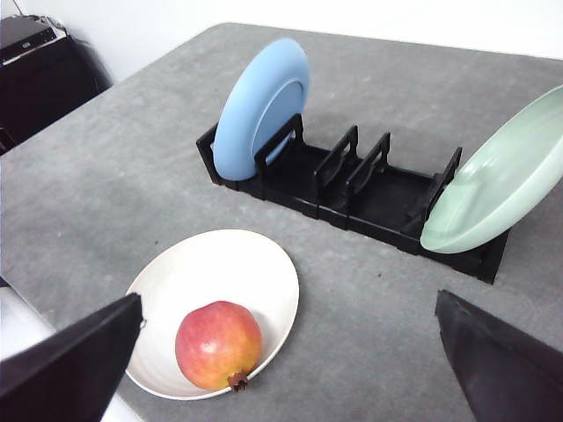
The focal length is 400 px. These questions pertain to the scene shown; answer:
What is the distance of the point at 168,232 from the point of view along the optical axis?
554 millimetres

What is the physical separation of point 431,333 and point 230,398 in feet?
0.665

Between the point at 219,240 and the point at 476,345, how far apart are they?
0.427 m

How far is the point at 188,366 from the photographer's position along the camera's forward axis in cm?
35.5

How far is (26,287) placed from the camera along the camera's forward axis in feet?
1.736

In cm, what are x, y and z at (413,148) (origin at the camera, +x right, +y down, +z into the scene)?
(18.2, -9.0, 58.3)

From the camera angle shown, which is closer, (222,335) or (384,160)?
(222,335)

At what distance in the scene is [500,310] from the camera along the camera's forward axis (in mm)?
391

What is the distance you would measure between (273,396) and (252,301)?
0.105 metres

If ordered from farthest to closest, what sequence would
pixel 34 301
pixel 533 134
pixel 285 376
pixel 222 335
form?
pixel 34 301 > pixel 533 134 > pixel 285 376 > pixel 222 335

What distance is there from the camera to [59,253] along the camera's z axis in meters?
0.564

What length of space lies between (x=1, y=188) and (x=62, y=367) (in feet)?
2.590

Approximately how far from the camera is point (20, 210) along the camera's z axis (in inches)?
25.67

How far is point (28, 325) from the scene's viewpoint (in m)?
0.484

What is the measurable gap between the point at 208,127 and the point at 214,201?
0.203 m

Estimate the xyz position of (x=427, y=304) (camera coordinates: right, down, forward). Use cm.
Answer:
(14.3, 9.7, 41.0)

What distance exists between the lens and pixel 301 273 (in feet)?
1.530

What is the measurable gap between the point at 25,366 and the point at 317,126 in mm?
626

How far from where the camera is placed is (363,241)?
482 millimetres

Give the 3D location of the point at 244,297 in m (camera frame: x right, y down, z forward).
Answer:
(-0.050, 0.100, 0.454)

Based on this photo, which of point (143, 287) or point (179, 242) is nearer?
point (143, 287)

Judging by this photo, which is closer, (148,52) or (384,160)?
(384,160)

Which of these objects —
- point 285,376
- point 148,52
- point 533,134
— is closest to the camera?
point 285,376
